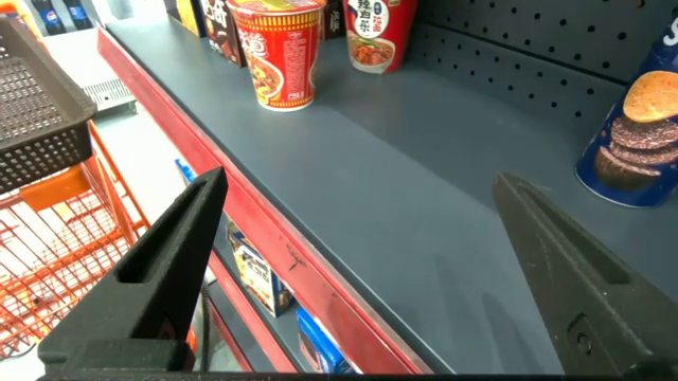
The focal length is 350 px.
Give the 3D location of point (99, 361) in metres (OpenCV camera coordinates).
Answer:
(-0.042, 0.030, 0.060)

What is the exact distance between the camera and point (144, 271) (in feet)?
0.27

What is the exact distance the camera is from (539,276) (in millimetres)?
97

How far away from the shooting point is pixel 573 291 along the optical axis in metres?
0.08

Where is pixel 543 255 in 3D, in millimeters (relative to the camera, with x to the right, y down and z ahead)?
(56, 18, 94)

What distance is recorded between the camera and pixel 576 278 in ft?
0.27

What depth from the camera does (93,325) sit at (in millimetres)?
67

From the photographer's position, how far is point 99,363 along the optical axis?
0.196 feet

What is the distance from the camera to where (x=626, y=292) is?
0.246 ft

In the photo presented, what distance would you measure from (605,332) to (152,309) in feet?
0.31

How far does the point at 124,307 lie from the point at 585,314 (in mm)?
101

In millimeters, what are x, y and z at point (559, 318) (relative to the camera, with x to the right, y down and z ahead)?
(57, 33, 88)

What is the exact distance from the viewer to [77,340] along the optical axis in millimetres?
64

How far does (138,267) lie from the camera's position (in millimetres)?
82
